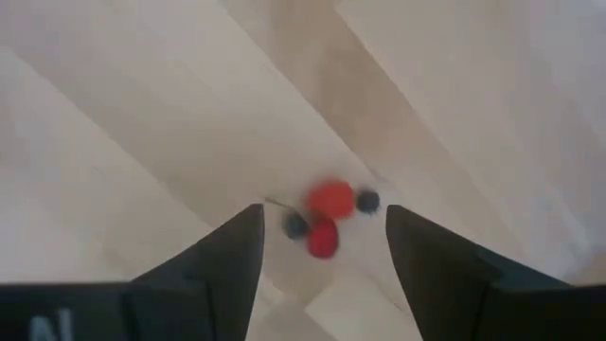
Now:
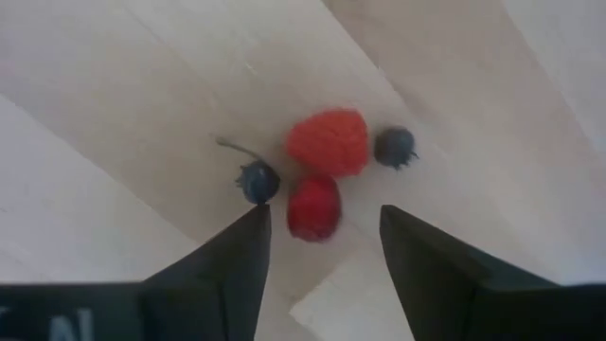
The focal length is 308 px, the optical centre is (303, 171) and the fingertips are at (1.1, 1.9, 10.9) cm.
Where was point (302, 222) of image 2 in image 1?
[316, 249]
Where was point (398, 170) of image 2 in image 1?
[371, 216]
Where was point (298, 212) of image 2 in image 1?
[314, 243]
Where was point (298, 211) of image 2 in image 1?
[314, 242]
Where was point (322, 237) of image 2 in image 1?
[329, 256]
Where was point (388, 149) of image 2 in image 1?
[365, 204]
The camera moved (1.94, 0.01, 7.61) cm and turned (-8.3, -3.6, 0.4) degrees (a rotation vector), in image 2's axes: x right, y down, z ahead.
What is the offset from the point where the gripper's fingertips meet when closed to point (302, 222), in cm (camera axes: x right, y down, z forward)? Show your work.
In image 1: (316, 249)
Lens distortion: small
With the camera's turn undone = (316, 249) rotated by (8.3, 3.6, -0.4) degrees = (335, 203)
Shift in x = 335 − 302 = 33 px
Pixels from centre = 335 − 303 = 32 px
Depth = (focal length × move right − pixels from centre × move ahead) / shift = (308 × 1.94 − 32 × 7.61) / 33 = (597.52 − 243.52) / 33 = 354 / 33 = 10.7 cm
Right of the camera = (x − centre x) × depth / focal length = (302 − 303) × 10.7 / 308 = 0.0 cm
Down from the camera = (y − centre y) × depth / focal length = (222 − 171) × 10.7 / 308 = 1.8 cm
From the fingertips = (right, down, depth) − fingertips = (0.0, 1.8, 10.7) − (1.1, 1.9, 10.9) = (-1.1, -0.1, -0.2) cm
Between the fingers? yes
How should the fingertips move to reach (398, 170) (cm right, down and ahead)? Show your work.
In image 1: (371, 216)
Lens distortion: small
With the camera's turn undone = (371, 216) rotated by (8.3, 3.6, -0.4) degrees = (391, 171)
Shift in x = 391 − 398 = -7 px, too small to triangulate
Depth ≈ 11.2 cm
Right of the camera = (x − centre x) × depth / focal length = (398 − 303) × 11.2 / 308 = 3.5 cm
Down from the camera = (y − centre y) × depth / focal length = (170 − 171) × 11.2 / 308 = 0.0 cm
From the fingertips = (right, down, depth) − fingertips = (3.5, 0.0, 11.2) − (1.1, 1.9, 10.9) = (2.4, -1.9, 0.3) cm
Between the fingers? maybe
